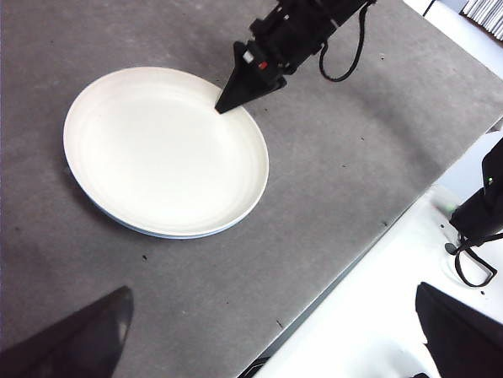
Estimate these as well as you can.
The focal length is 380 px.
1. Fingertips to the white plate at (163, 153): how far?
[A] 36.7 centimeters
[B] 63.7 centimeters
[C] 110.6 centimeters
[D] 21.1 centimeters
[A]
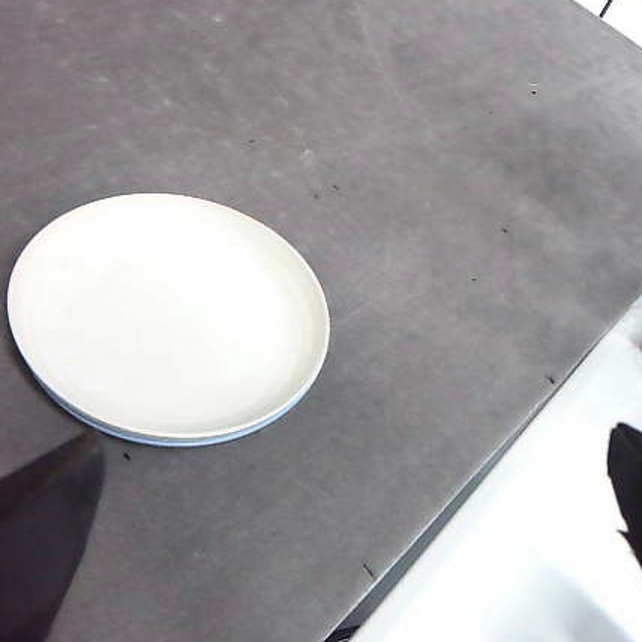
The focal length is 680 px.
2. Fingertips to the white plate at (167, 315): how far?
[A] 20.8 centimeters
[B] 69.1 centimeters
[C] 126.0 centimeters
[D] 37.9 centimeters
[D]
